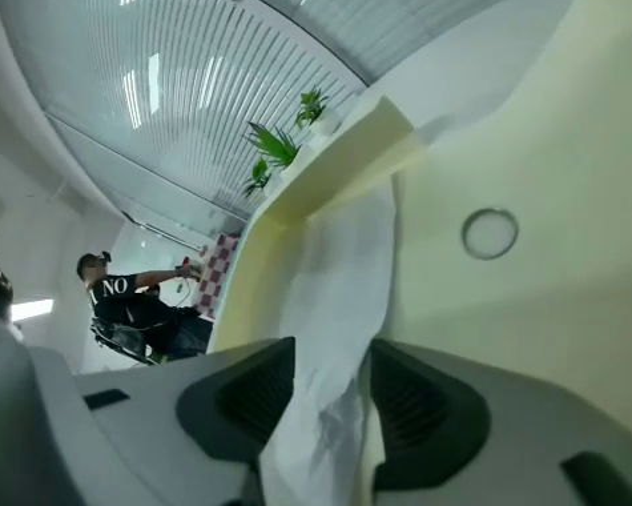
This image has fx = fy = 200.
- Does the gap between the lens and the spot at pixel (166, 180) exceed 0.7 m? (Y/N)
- Y
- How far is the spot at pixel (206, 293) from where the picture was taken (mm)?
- 1275 mm
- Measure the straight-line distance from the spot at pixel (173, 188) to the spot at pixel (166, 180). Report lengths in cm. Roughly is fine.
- 7 cm
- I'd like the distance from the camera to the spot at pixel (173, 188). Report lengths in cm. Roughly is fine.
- 107 cm
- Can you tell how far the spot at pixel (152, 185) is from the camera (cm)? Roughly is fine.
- 111 cm
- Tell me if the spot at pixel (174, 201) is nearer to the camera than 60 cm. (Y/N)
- N
